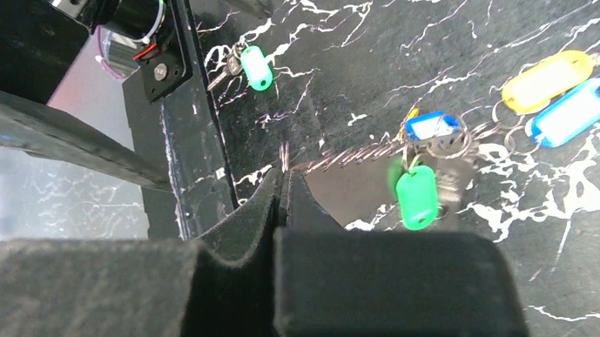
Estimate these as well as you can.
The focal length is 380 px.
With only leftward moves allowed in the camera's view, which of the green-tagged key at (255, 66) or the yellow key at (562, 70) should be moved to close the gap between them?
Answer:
the yellow key
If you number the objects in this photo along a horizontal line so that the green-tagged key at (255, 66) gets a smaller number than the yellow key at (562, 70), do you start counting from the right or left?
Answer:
left
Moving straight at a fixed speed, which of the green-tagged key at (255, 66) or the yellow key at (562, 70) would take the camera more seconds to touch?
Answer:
the green-tagged key
